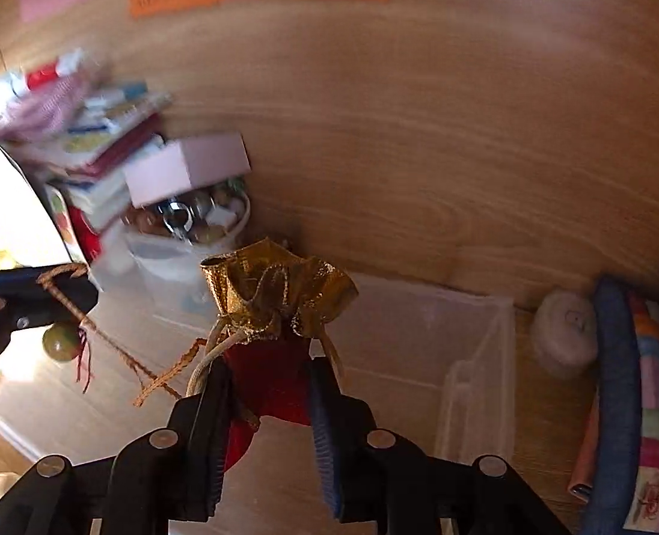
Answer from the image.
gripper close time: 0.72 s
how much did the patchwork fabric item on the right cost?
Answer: can't tell from the photo
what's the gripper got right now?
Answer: It's holding a small red and gold drawstring pouch.
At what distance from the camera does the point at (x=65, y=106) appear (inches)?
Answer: 8.0
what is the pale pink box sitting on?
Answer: a clear container full of small items
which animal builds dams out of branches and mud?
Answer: Beavers build dams from branches and mud.
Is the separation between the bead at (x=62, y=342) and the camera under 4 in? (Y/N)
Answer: N
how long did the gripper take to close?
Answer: 0.72 s
